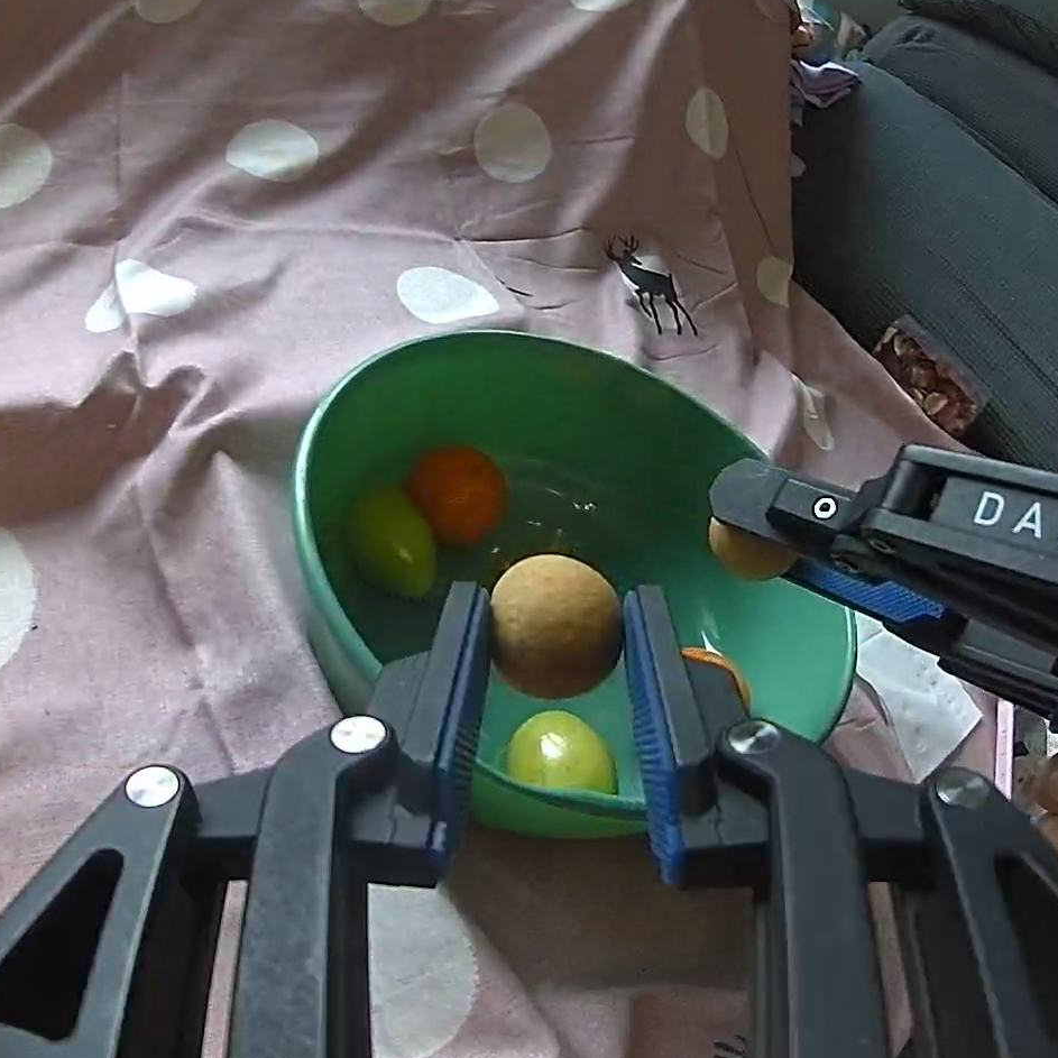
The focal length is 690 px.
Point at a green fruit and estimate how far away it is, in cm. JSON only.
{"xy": [393, 540], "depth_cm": 24.6}
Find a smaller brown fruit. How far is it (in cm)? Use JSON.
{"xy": [744, 561], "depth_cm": 17.2}
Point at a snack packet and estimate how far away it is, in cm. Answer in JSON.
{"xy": [929, 374], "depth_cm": 58.8}
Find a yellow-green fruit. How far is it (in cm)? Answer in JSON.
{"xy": [561, 752], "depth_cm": 19.9}
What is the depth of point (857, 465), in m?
0.539
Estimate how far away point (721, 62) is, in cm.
57.0
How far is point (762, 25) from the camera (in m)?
0.583
